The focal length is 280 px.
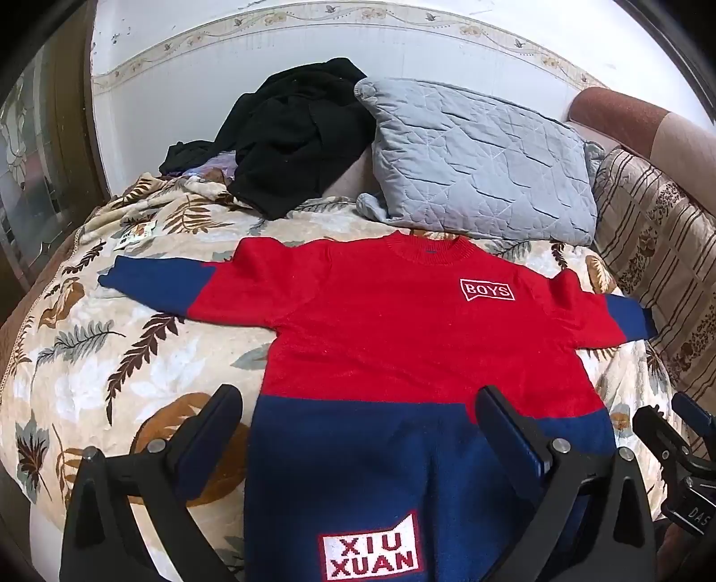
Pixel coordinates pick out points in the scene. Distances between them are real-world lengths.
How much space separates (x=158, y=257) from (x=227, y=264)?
15.0 centimetres

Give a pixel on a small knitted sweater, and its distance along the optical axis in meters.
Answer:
(381, 323), 0.319 meters

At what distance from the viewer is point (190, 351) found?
0.267m

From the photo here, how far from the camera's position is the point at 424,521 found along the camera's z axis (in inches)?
6.55

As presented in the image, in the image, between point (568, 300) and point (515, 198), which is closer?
point (568, 300)

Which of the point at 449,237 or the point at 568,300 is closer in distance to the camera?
the point at 568,300

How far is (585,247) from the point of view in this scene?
47.4 centimetres

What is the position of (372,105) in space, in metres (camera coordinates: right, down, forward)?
(0.035, -0.462, 0.505)

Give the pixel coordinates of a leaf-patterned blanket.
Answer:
(112, 358)

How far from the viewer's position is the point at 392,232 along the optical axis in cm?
49.0

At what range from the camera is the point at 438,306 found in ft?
1.129

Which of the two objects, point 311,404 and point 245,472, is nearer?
point 245,472

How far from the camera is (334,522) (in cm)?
16.6

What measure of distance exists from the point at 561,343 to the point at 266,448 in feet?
1.251

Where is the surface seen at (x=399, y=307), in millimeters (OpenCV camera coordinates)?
(54, -1, 340)

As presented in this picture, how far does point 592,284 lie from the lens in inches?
15.93

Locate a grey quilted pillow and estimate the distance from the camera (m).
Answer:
(483, 166), 0.478 m

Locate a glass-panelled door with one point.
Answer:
[27, 157]

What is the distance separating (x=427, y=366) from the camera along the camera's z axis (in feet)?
0.932

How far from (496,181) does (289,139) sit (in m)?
0.476

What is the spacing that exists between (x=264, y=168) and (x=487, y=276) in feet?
1.777
